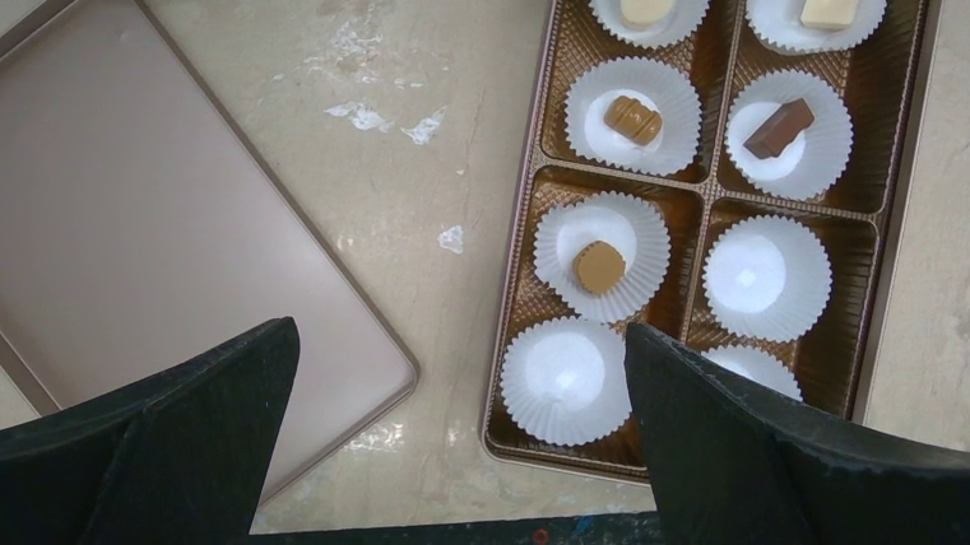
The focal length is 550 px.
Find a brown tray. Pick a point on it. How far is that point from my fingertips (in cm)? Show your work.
Where the fingertips would meet: pixel (458, 332), depth: about 14.8 cm
Brown tray: pixel (706, 198), depth: about 29.0 cm
Ahead = object depth - fingertip depth = 29.0 - 14.8 = 14.2 cm
Right of the fingertips: about 12.4 cm
Down from the fingertips: about -4.8 cm
Straight-line distance = sqrt(ahead^2 + right^2 + down^2) = sqrt(14.2^2 + 12.4^2 + (-4.8)^2) = 19.5 cm
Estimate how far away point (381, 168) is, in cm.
34.2
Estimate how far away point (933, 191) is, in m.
0.340
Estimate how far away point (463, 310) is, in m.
0.344
